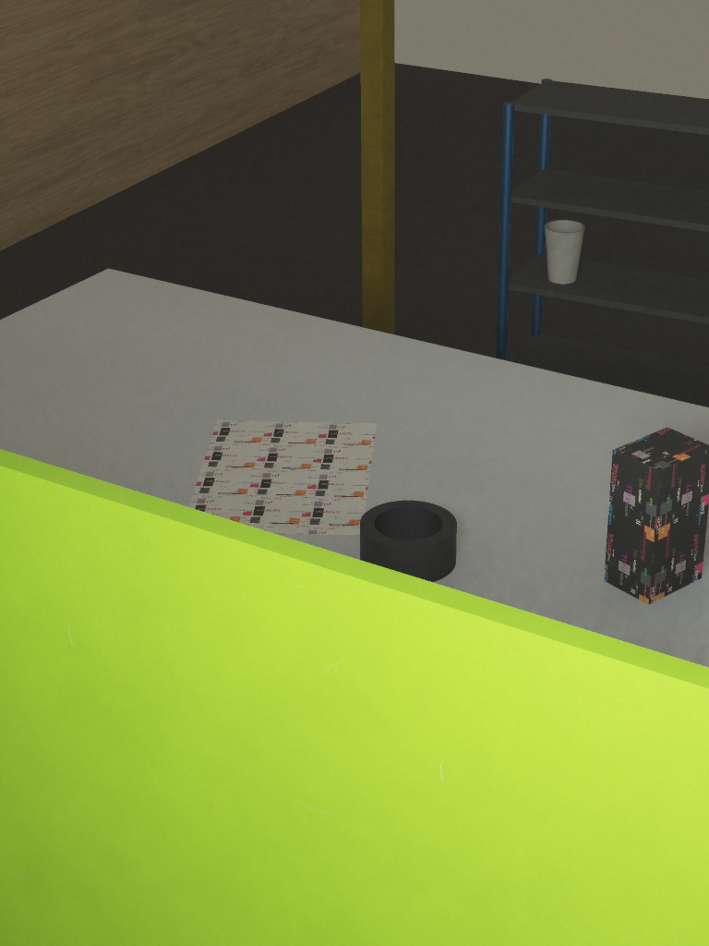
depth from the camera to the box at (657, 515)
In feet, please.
5.8 ft.
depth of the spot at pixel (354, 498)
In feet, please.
6.7 ft.
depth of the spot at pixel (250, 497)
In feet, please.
6.7 ft.
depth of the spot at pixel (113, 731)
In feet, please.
4.2 ft.
